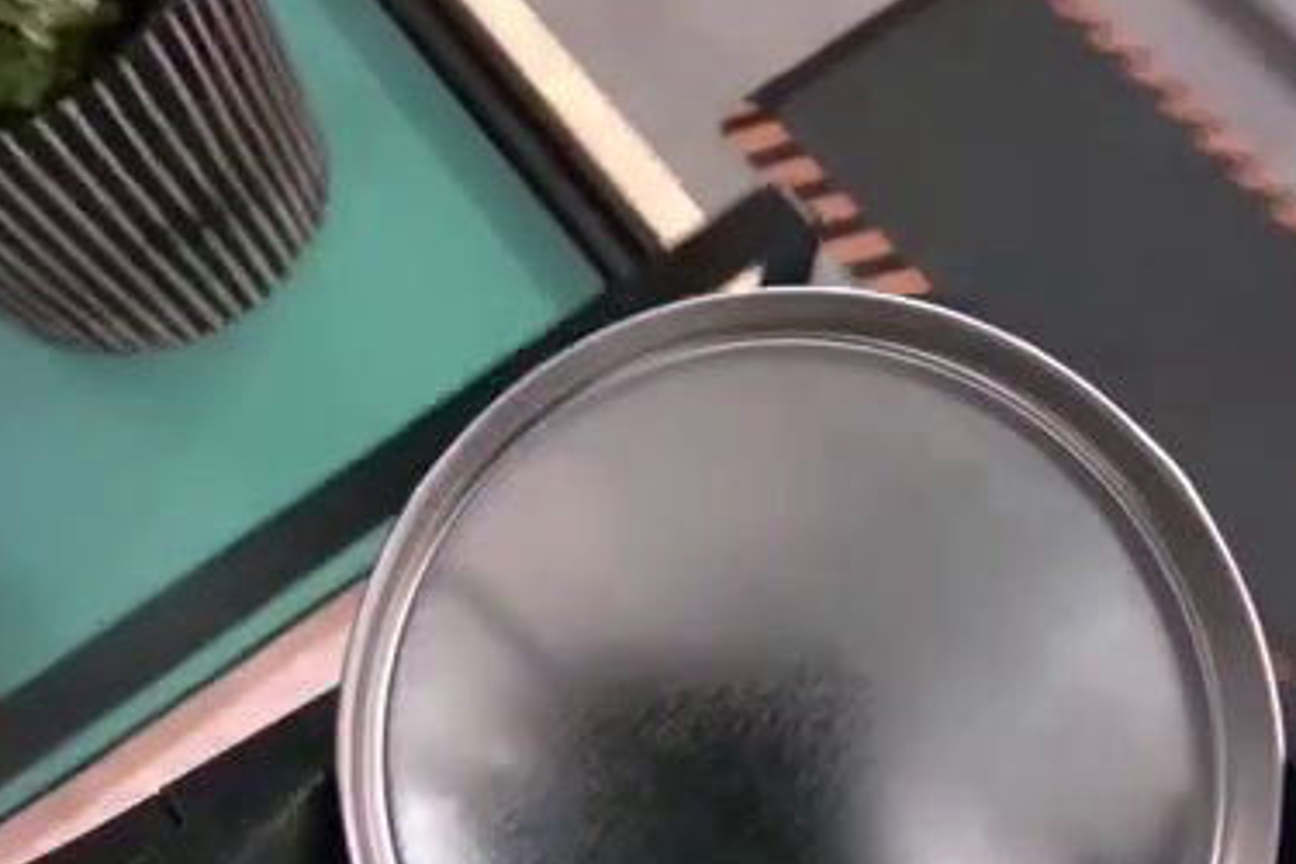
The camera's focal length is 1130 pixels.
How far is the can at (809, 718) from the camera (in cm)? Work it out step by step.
Physical size ≈ 6.9 cm
Opposite edges: (340, 718), (1280, 718)
Apparent size = 1280 - 340 = 940 px
Depth = focal length · physical size / apparent size = 1130 · 6.9 / 940 = 8.3 cm
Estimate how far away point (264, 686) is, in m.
0.19
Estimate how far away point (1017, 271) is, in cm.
133.3
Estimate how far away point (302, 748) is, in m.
0.08
